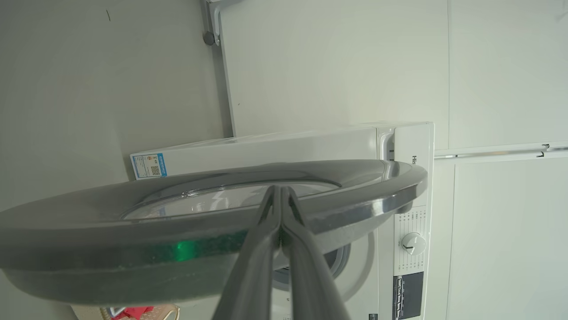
How far from the camera would you say the spot at pixel x=417, y=272 is? In millimetres, please. Number only. Answer: 469
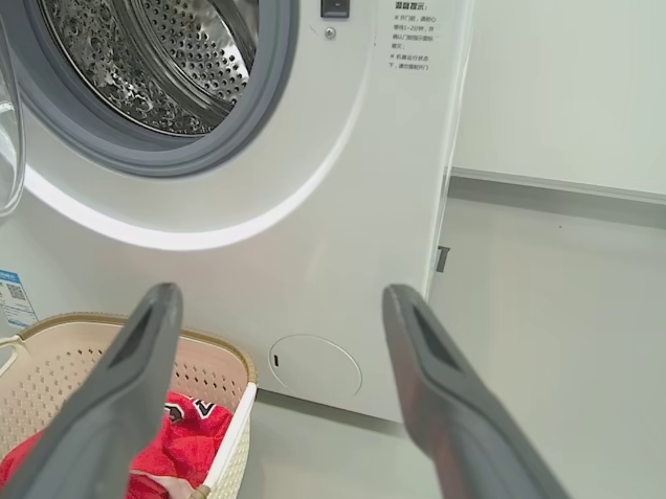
How far from the camera would you say the white wall panel at x=638, y=35 is? In millimetres, please. Number only. Answer: 856
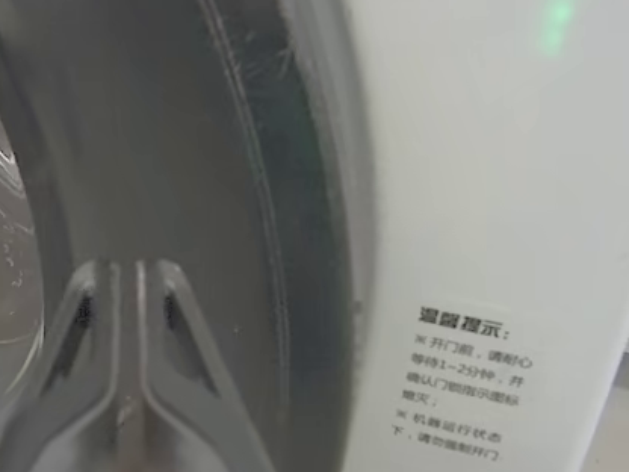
How far from the camera would you say the washing machine door at x=189, y=126 is? In millimetres, please. Number only. Answer: 150
